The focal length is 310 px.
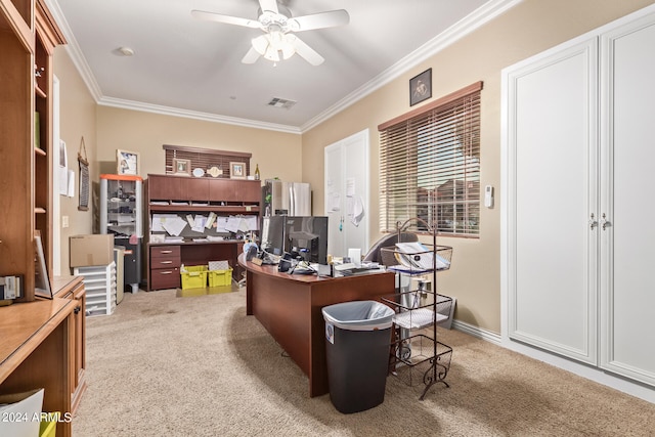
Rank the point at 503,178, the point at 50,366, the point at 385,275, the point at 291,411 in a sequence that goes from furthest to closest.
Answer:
the point at 503,178 > the point at 385,275 > the point at 291,411 > the point at 50,366

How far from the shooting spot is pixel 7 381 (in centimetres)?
134

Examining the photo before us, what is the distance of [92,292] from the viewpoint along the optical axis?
3.63 meters

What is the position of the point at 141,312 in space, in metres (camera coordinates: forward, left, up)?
(3.74, 2.23, -1.13)

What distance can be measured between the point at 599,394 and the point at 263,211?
504cm

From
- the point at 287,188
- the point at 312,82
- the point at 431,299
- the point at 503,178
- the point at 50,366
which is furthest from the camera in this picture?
the point at 287,188

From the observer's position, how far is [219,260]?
570 cm

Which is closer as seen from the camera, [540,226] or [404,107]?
[540,226]

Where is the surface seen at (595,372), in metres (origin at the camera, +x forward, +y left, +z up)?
(2.14, -1.84, -1.06)

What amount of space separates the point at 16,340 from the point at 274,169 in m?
5.46

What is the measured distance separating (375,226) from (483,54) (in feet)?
7.61

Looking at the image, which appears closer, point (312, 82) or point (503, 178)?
point (503, 178)

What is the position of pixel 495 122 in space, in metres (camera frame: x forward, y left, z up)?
(2.79, -1.51, 0.86)

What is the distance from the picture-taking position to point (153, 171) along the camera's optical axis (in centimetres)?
533

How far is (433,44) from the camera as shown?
334cm

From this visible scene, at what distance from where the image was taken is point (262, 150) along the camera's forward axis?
6195mm

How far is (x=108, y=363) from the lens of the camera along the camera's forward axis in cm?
242

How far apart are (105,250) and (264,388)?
111 inches

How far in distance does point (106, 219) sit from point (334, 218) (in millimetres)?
3438

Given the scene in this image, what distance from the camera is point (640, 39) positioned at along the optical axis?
76.0 inches

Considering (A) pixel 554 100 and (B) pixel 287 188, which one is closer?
(A) pixel 554 100

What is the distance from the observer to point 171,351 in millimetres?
2658

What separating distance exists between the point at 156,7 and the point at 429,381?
3802 millimetres
